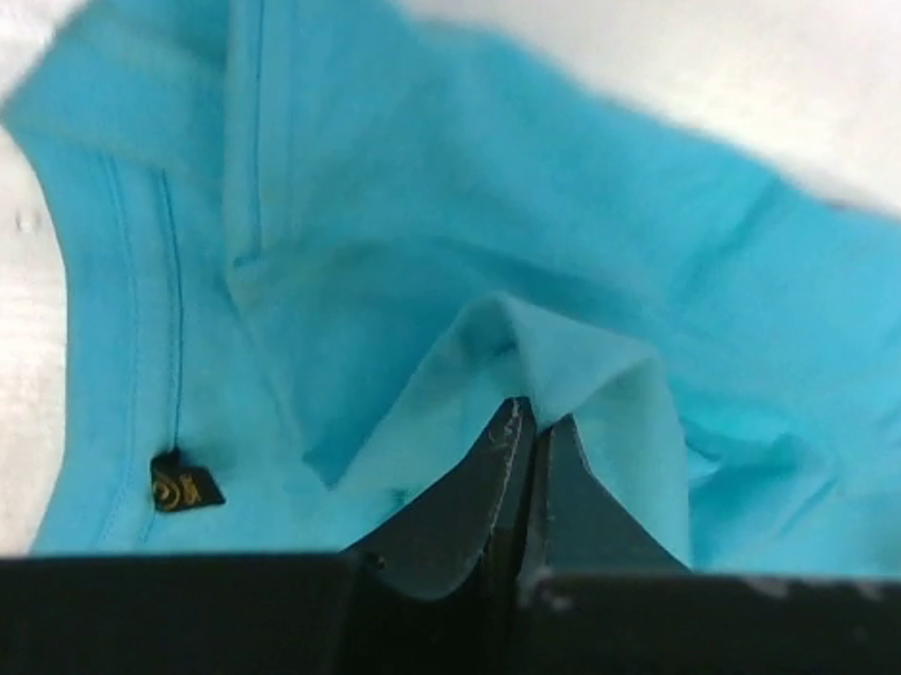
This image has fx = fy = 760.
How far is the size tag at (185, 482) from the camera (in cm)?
18.2
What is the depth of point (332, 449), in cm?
19.5
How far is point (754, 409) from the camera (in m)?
0.240
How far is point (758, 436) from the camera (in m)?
0.247
